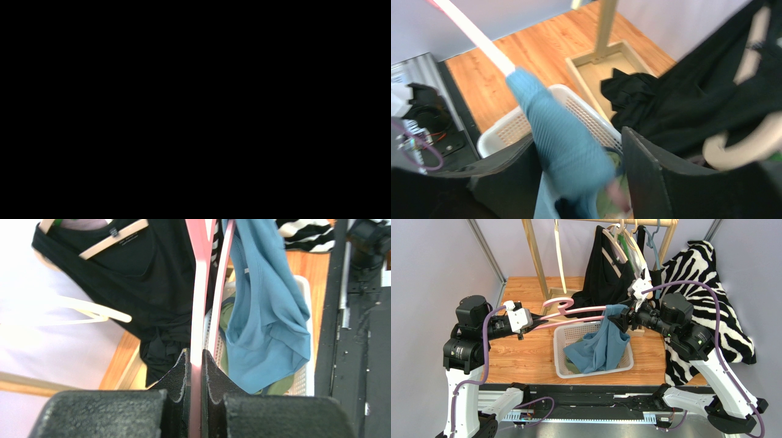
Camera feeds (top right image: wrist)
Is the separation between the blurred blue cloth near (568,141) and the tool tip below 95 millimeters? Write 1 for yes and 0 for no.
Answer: 1
